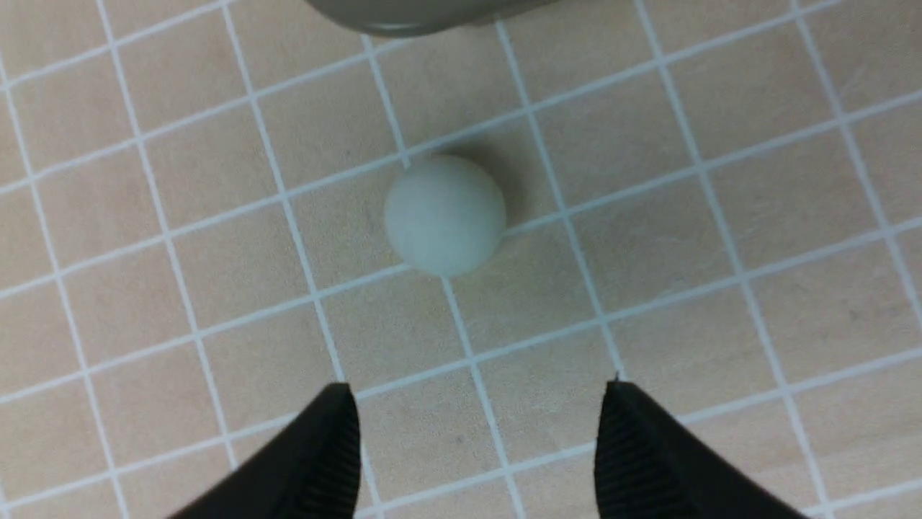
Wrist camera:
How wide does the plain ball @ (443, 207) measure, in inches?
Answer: approximately 1.5 in
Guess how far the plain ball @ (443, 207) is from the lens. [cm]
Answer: approximately 19.7 cm
